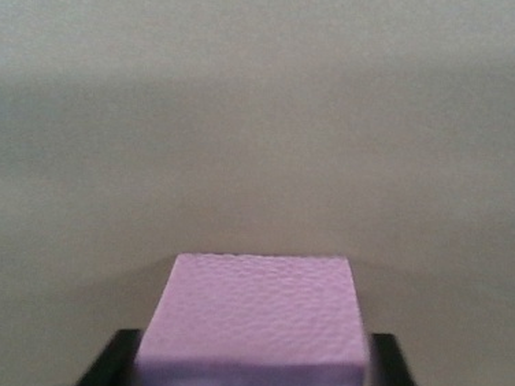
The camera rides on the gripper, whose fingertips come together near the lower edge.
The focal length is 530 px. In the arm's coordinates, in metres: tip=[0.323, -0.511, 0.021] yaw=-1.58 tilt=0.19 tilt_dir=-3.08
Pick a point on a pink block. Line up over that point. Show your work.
Pink block: at (256, 314)
Going straight down, the gripper lands at: (255, 370)
Offset right in the image ≈ 0.002 m
Offset up in the image ≈ 0.025 m
Image right, in the arm's axes = (cos(yaw), sin(yaw)) = (cos(-1.58), sin(-1.58)) = (-0.009, -1.000)
Image up, in the arm's axes = (-sin(yaw), cos(yaw)) = (1.000, -0.009)
Move = offset right × image right + offset up × image up = 0.002 × (-0.009, -1.000) + 0.025 × (1.000, -0.009) = (0.025, -0.002) m
Target = tip + move = (0.323, -0.511) + (0.025, -0.002) = (0.348, -0.513) m
Distance to move = √(0.025² + (-0.002)²) = 0.025 m
Lined up already (within 0.02 m)? 0.025 ≥ 0.02, so no
